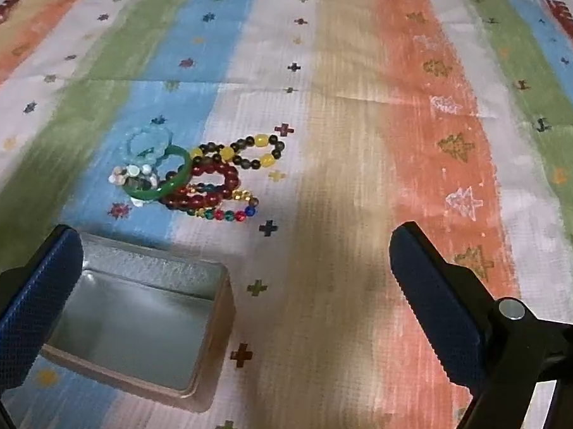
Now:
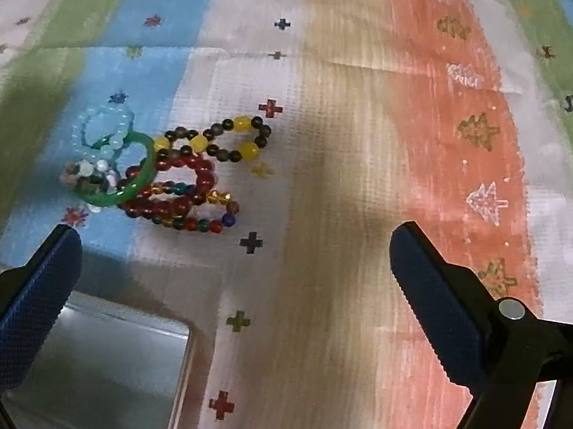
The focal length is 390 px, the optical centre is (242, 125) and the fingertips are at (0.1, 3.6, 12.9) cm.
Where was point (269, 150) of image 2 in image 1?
[282, 160]
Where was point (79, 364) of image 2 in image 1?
[118, 322]
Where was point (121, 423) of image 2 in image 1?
[152, 369]
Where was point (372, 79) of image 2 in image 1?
[366, 108]
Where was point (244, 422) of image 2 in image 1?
[260, 366]
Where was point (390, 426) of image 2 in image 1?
[387, 380]
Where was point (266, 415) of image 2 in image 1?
[279, 360]
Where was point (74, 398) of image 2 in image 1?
[110, 350]
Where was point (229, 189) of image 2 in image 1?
[250, 189]
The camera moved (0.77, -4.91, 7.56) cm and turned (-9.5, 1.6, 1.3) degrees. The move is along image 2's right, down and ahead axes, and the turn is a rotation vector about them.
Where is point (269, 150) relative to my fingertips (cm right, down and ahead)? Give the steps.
In image 1: (282, 160)
Lens distortion: small
With the camera's turn undone = (282, 160) rotated by (9.5, -1.6, -1.3) degrees = (271, 94)
Disparity in y = 94 - 150 = -56 px
Pixels from centre = 94 - 125 = -31 px
Depth = (focal length * move down - pixels from centre * move ahead) / disparity = (390 * (-4.91) - (-31) * 7.56) / (-56) = (-1914.9 - (-234.36)) / (-56) = -1680.54 / (-56) = 30.0 cm
Right of the camera = (x - centre x) * depth / focal length = (269 - 242) * 30.0 / 390 = 2.1 cm
Down from the camera = (y - centre y) * depth / focal length = (150 - 125) * 30.0 / 390 = 1.9 cm
Offset = (right, down, depth) - fingertips = (2.1, 1.9, 30.0) - (0.1, 3.6, 12.9) = (2.0, -1.7, 17.1) cm
Would the fingertips close on that exact spot? no
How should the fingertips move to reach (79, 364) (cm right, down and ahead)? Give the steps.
In image 1: (118, 322)
Lens distortion: too large to triangulate
Estimated depth: about 20.8 cm
Right of the camera: about -10.9 cm
Down from the camera: about 16.0 cm
Offset = (right, down, depth) - fingertips = (-10.9, 16.0, 20.8) - (0.1, 3.6, 12.9) = (-11.0, 12.4, 7.9) cm
Would the fingertips close on that exact spot? no
